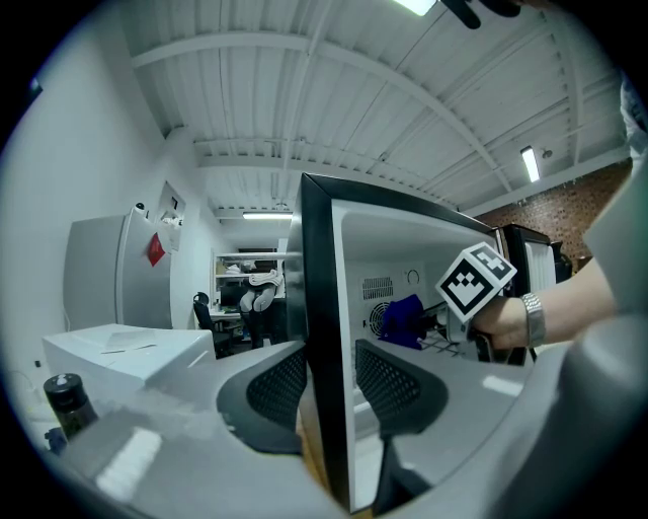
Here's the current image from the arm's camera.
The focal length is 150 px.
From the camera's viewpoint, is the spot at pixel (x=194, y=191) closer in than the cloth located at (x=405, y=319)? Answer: Nope
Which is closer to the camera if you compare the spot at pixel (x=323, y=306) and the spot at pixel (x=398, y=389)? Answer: The spot at pixel (x=398, y=389)
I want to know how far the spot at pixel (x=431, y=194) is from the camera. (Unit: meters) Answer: Around 2.825 m
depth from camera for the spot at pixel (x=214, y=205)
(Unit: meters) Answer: Around 2.672 m
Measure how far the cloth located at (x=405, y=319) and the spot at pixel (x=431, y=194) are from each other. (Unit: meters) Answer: Around 3.706 m
